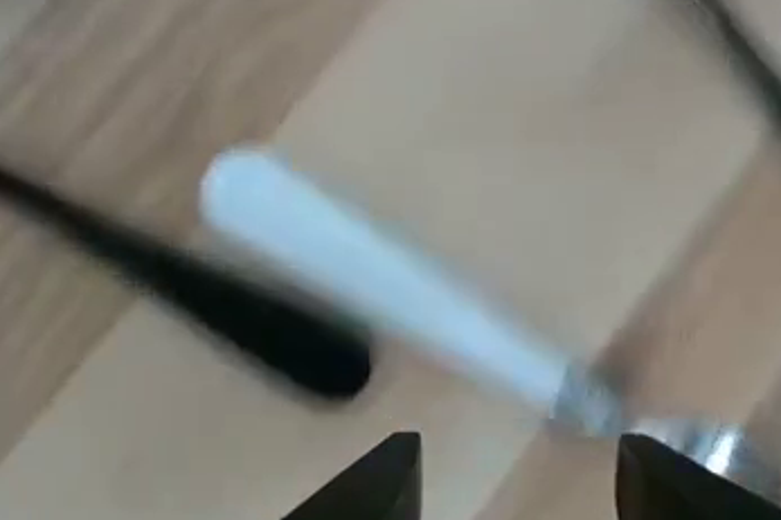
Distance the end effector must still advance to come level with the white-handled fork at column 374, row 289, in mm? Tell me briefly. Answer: The white-handled fork at column 374, row 289 is 50mm ahead.
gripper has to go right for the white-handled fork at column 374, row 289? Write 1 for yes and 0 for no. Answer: 0
